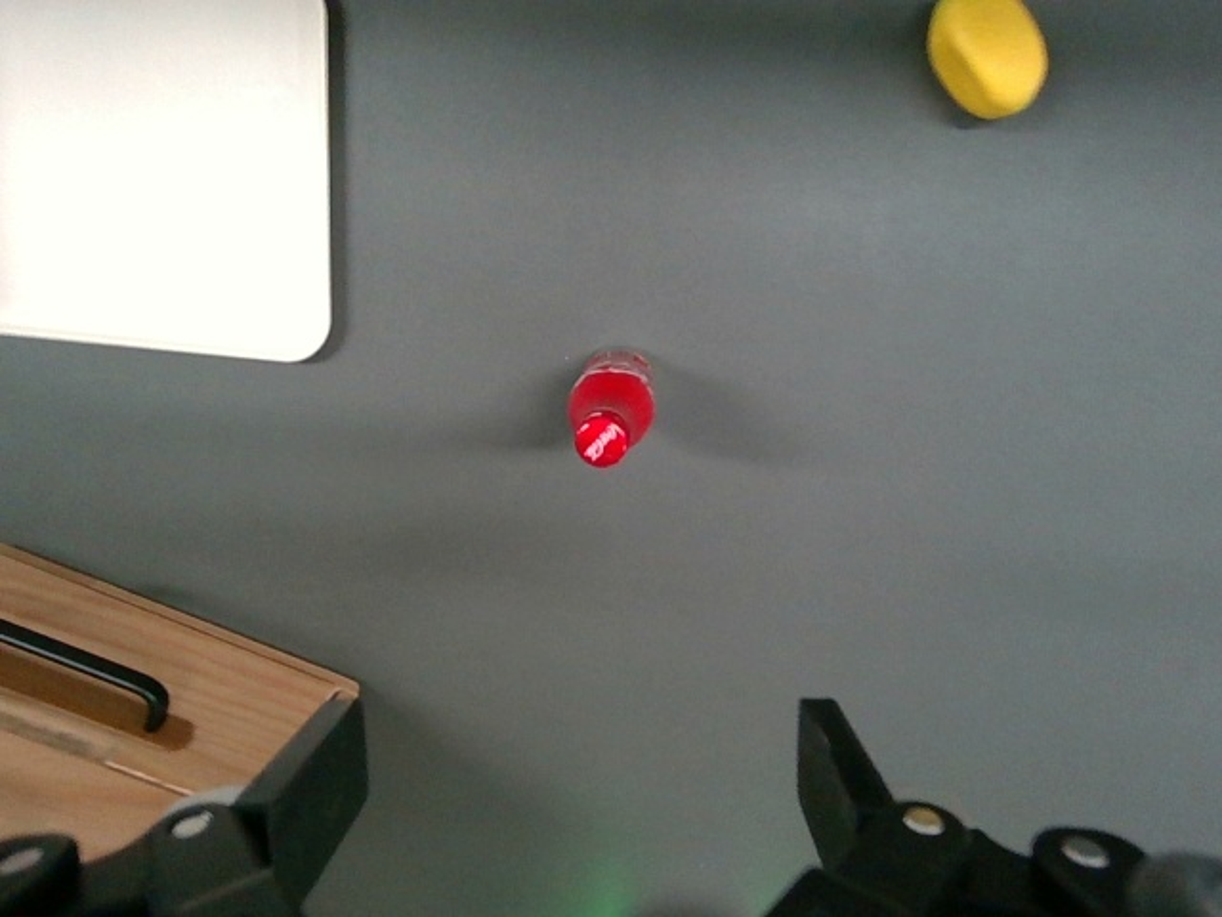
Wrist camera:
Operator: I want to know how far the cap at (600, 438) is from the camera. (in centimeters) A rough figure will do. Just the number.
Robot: 37
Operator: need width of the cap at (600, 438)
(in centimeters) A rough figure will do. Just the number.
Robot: 3
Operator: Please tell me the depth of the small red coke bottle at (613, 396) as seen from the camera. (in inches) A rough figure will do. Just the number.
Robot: 16
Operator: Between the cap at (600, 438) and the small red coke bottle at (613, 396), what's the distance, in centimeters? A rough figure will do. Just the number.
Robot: 4
